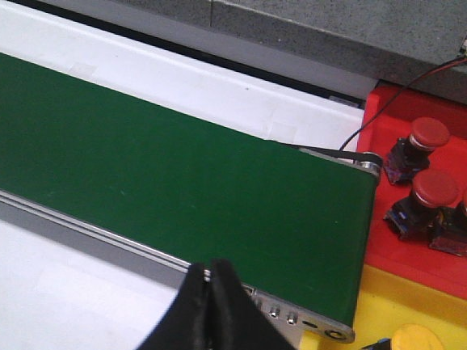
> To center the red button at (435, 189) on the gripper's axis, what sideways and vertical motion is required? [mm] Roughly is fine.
Right: 200 millimetres / down: 58 millimetres
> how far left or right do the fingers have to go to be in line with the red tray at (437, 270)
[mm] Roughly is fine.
Right: 223 millimetres
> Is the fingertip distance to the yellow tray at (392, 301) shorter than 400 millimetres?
Yep
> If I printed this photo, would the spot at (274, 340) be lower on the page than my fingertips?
Yep
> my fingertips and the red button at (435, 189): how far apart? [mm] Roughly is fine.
Roughly 315 millimetres
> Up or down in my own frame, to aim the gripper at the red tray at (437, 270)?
Down
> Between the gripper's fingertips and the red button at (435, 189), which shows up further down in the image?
The gripper's fingertips
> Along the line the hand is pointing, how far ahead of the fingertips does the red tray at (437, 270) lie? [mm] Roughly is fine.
Roughly 244 millimetres
